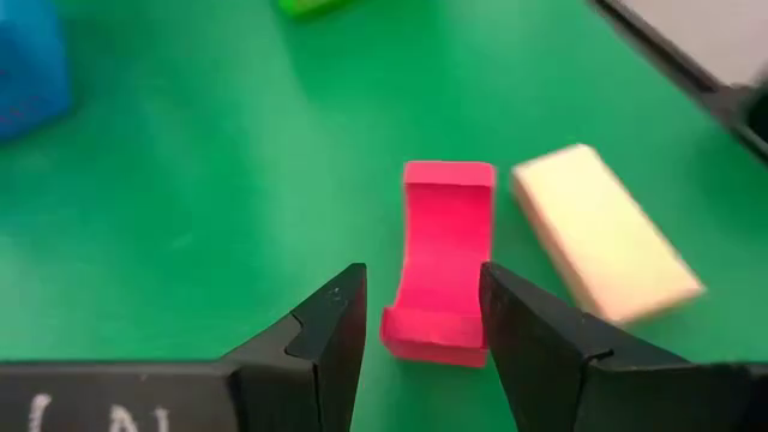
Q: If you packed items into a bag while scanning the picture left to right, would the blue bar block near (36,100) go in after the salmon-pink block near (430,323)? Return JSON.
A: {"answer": "no"}
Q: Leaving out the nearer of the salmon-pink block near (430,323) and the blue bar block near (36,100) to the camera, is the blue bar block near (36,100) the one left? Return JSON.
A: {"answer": "yes"}
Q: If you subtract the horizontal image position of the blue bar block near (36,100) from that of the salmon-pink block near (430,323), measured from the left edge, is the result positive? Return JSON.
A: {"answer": "yes"}
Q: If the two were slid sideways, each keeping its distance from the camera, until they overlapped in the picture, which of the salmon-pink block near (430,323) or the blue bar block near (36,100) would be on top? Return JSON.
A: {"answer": "the salmon-pink block"}
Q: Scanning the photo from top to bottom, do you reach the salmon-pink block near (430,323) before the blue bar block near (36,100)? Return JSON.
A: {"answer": "no"}
